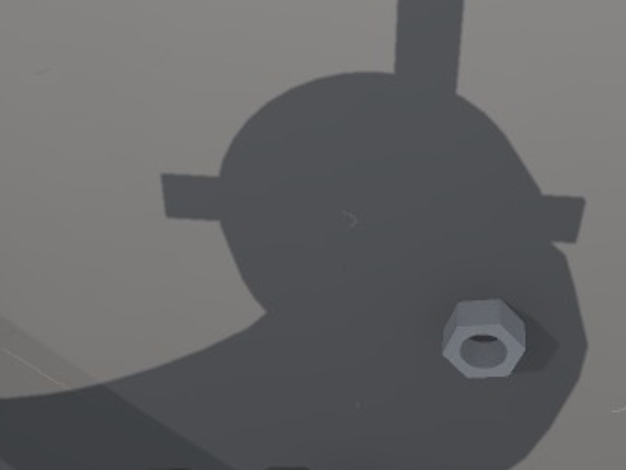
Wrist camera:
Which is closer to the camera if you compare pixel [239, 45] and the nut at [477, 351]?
pixel [239, 45]

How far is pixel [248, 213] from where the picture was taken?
0.313 metres

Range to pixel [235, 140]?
0.296 metres

